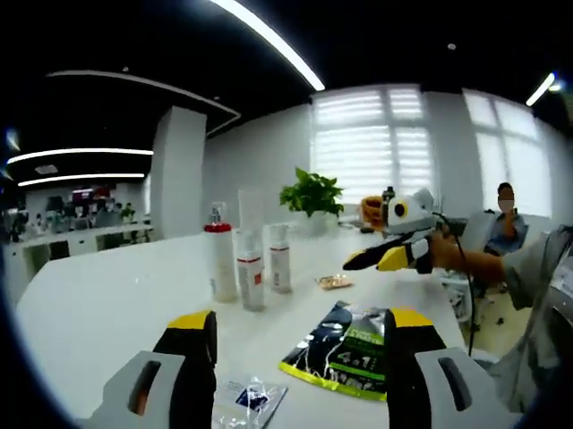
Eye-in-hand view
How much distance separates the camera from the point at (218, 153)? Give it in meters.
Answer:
3.484 m
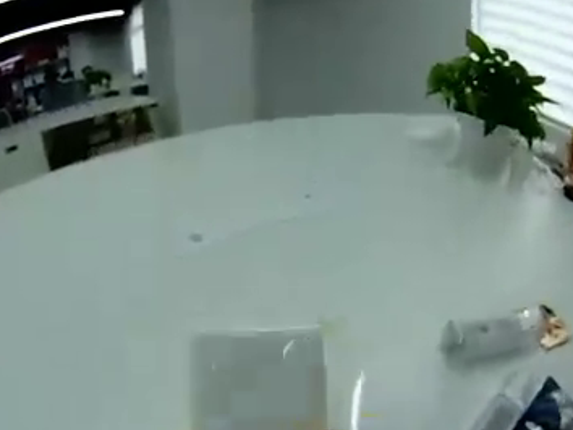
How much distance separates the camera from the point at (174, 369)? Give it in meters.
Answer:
0.238 m
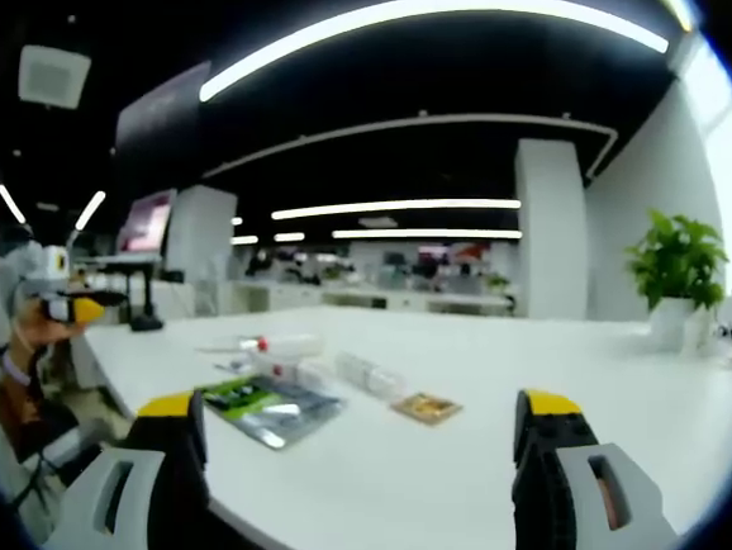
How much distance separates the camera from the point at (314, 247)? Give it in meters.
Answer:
5.262 m
